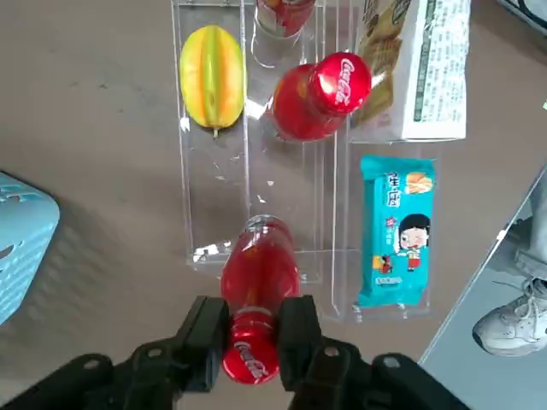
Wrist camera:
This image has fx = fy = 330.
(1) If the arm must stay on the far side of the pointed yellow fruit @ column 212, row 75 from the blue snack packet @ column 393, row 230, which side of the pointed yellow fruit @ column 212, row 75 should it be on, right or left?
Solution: left
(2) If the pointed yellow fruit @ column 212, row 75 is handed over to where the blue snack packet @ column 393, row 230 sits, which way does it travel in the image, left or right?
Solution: right
